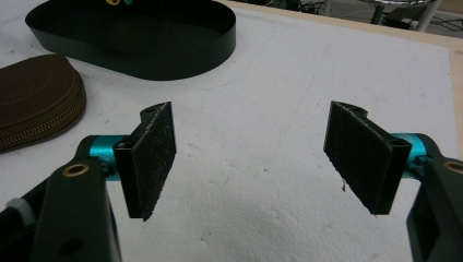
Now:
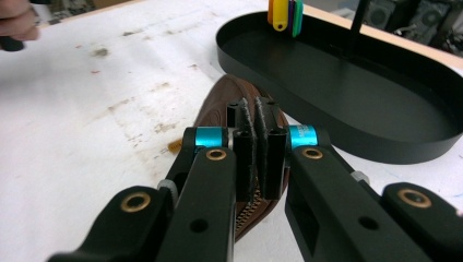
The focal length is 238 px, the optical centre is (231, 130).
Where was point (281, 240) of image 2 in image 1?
hidden
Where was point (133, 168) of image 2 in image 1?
out of view
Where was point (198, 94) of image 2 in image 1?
hidden
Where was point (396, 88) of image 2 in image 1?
[198, 30]
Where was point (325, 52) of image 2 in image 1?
[146, 17]
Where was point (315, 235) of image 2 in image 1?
on the gripper
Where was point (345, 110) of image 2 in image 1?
[155, 53]
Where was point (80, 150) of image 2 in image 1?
out of view
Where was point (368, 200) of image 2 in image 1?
on the gripper
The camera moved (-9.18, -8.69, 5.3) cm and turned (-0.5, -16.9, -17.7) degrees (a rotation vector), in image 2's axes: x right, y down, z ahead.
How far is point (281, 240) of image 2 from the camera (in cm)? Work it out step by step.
In image 1: hidden, so can't triangulate
Depth ≈ 16.2 cm
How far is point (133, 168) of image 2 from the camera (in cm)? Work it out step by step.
In image 1: out of view, so can't triangulate
Depth ≈ 21.0 cm
